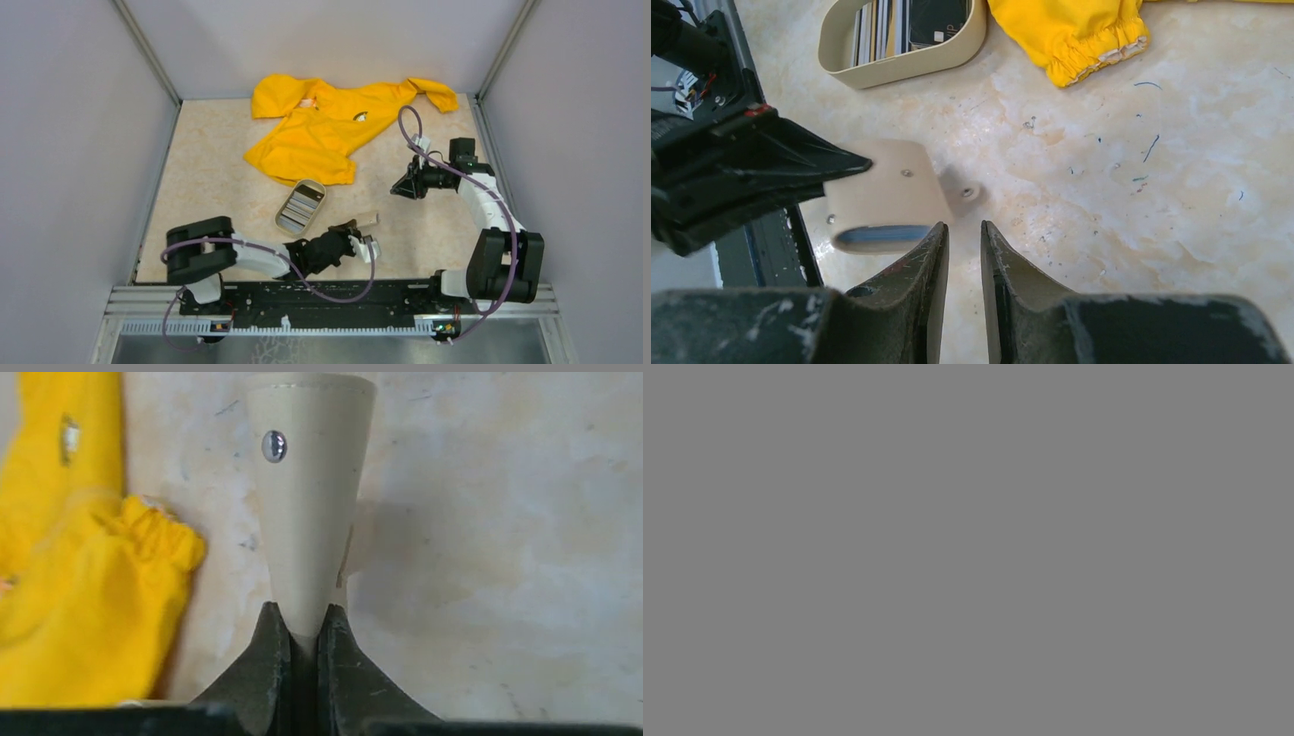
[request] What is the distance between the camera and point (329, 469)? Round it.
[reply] Approx. 11 centimeters
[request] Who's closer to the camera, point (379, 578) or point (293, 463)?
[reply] Point (293, 463)
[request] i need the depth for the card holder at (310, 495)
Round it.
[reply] Approx. 11 centimeters
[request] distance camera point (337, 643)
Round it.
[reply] Approx. 11 centimeters
